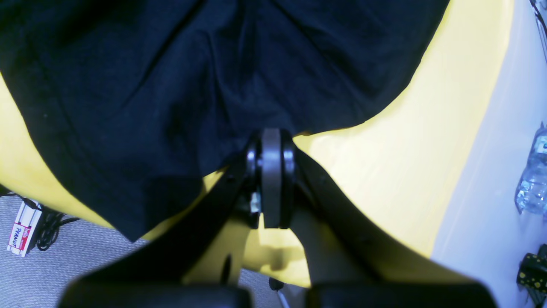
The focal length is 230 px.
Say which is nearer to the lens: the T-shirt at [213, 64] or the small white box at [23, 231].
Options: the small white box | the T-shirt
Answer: the T-shirt
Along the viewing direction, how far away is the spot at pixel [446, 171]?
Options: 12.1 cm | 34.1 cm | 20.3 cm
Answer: 34.1 cm
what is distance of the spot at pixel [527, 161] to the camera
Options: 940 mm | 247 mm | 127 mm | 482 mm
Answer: 482 mm
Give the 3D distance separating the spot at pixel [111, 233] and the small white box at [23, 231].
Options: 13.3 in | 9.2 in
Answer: 9.2 in
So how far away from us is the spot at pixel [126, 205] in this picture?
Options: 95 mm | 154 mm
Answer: 154 mm
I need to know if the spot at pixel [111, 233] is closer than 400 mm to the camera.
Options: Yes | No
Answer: No
